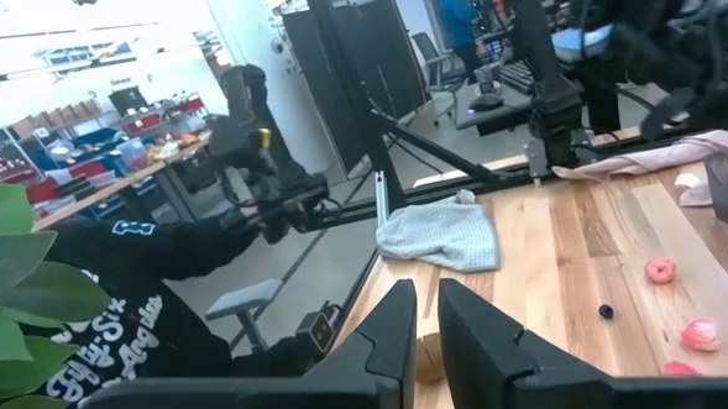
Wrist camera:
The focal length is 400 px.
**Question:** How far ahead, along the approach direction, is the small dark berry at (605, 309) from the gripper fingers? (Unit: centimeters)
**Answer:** 29.9 cm.

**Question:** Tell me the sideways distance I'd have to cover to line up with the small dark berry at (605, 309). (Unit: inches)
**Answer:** Right by 9.3 in.

